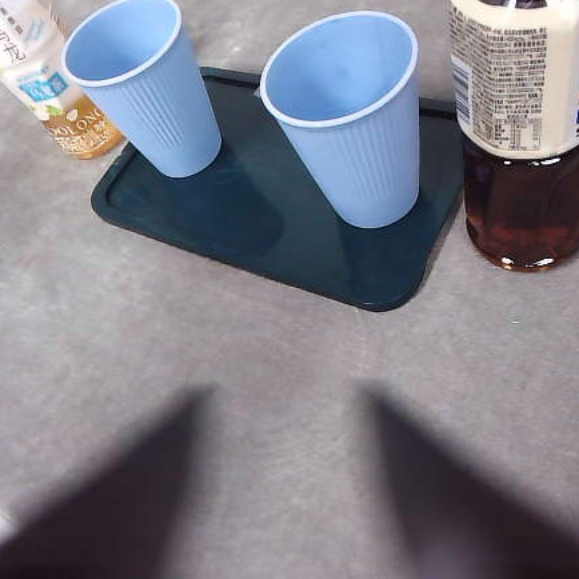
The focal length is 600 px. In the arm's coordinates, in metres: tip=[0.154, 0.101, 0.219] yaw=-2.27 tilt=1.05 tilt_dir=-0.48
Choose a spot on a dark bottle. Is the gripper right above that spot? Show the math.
Dark bottle: pixel (530, 100)
Spot straight below the gripper: (430, 574)
Error right in the image ≈ 0.077 m
Error up in the image ≈ 0.142 m
Image right, in the arm's axes = (cos(yaw), sin(yaw)) = (cos(-2.27), sin(-2.27)) = (-0.644, -0.765)
Image up, in the arm's axes = (-sin(yaw), cos(yaw)) = (0.765, -0.644)
Move = error right * image right + error up * image up = 0.077 * (-0.644, -0.765) + 0.142 * (0.765, -0.644) = (0.059, -0.150) m
Goal = tip + move = (0.154, 0.101) + (0.059, -0.150) = (0.213, -0.049) m
Distance to move = sqrt(0.059^2 + (-0.150)^2) = 0.161 m
Lined up (within 0.02 m)? 0.161 >= 0.02, so no
